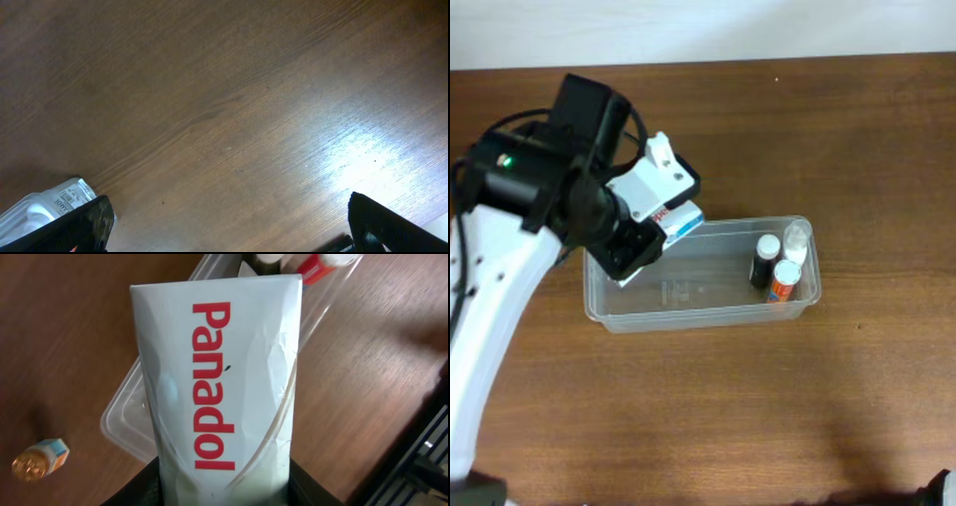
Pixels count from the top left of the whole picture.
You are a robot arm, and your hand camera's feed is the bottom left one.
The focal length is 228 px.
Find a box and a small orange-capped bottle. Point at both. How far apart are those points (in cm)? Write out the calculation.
Box: pixel (221, 374), depth ≈ 6.3 cm
Small orange-capped bottle: pixel (38, 460), depth ≈ 28.6 cm
Gap across the image ≈ 25.8 cm
Depth gap = 28.6 − 6.3 = 22.3 cm
Distance = √(gap across the image² + depth gap²) = √(25.8² + 22.3²) = 34.1 cm
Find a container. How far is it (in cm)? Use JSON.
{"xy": [125, 422], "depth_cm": 25.9}
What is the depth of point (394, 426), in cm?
35.6
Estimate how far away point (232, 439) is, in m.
0.064
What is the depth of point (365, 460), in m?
0.359
